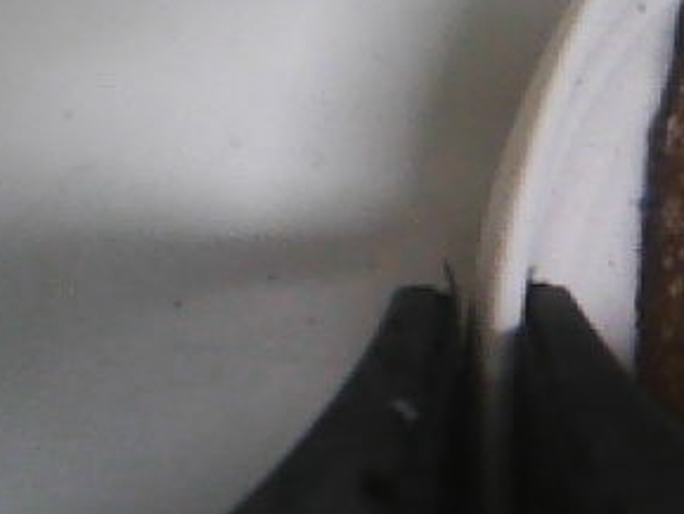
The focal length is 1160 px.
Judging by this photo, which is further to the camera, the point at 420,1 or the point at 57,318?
the point at 420,1

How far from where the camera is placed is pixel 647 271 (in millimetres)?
156

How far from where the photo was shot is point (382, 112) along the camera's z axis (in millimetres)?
154

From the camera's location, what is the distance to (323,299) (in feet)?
0.482

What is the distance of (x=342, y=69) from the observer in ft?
0.497

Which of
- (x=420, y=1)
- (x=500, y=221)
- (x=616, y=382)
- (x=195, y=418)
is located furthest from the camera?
(x=420, y=1)

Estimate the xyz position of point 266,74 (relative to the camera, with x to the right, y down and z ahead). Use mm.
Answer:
(-10, -23, 145)

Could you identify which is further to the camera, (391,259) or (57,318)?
(391,259)

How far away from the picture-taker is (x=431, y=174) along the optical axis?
0.158 metres

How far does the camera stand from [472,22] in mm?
164

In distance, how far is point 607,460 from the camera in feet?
0.271

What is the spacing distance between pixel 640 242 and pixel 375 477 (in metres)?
0.085

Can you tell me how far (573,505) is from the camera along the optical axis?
0.261 feet

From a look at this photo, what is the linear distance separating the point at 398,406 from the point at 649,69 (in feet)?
0.280

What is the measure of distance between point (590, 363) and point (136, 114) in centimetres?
6.3

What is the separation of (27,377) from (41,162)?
22mm

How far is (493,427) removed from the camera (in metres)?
0.111

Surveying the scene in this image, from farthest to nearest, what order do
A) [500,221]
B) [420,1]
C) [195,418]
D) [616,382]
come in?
[420,1]
[195,418]
[500,221]
[616,382]

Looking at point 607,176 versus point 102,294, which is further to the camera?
point 607,176

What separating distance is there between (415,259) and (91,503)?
5.0 centimetres

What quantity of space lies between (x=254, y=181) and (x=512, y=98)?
4.5 centimetres

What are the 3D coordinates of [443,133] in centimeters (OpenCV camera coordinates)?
(1.4, -1.7, 16.0)

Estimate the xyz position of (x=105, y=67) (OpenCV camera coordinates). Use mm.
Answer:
(-27, -22, 134)
